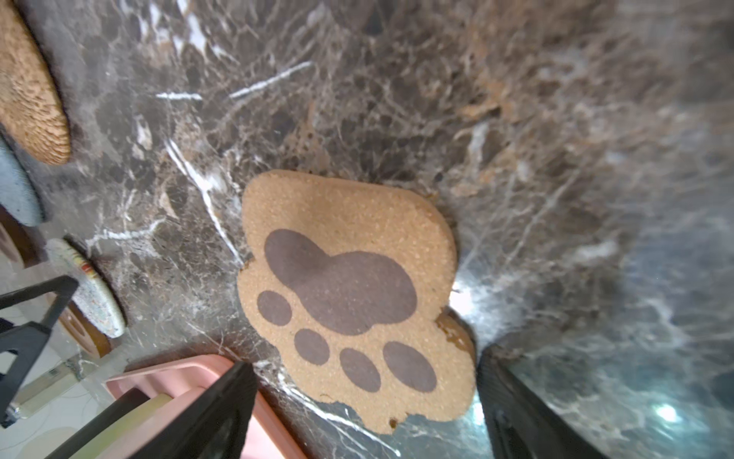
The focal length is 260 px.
### Across and up/down, how far is the paw coaster at (345, 281) from where the TCP is pointing, in inches? No need to be exact. Number only. Use signs: + is left and up.
0, 1

